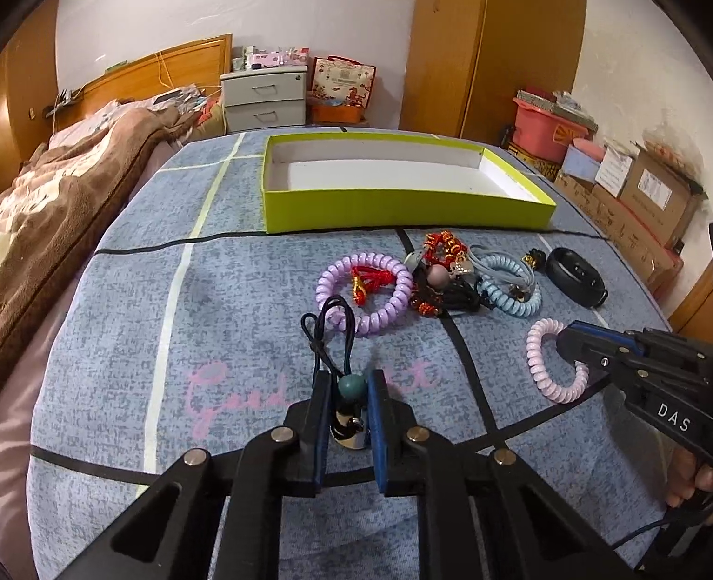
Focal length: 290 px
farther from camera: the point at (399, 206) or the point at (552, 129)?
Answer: point at (552, 129)
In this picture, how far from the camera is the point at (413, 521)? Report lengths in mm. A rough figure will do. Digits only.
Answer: 80
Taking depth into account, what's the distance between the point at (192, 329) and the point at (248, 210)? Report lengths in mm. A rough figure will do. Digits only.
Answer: 120
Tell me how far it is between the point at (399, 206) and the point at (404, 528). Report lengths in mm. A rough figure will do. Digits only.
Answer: 193
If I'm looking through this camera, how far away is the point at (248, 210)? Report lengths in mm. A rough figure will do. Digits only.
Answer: 218
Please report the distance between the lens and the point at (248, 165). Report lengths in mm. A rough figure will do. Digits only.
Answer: 283
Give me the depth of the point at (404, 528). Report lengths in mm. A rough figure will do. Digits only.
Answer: 79
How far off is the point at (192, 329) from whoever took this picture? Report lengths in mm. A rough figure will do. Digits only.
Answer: 134
